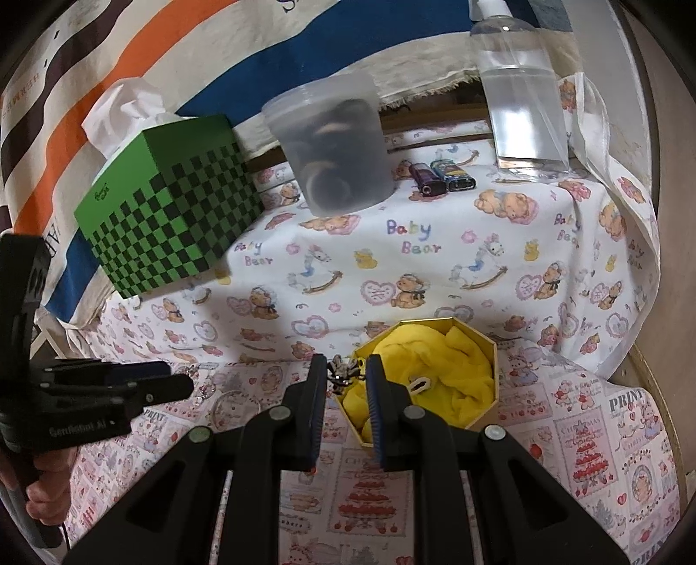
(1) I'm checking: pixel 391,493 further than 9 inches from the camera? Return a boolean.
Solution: False
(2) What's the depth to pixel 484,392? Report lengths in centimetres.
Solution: Depth: 15.5 centimetres.
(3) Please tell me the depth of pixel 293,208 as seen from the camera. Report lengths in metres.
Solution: It's 0.255 metres away.
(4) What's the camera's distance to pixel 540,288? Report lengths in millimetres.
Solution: Around 185 millimetres.
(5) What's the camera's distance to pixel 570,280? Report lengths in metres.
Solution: Around 0.167 metres.
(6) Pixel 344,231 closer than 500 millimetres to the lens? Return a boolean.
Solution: True
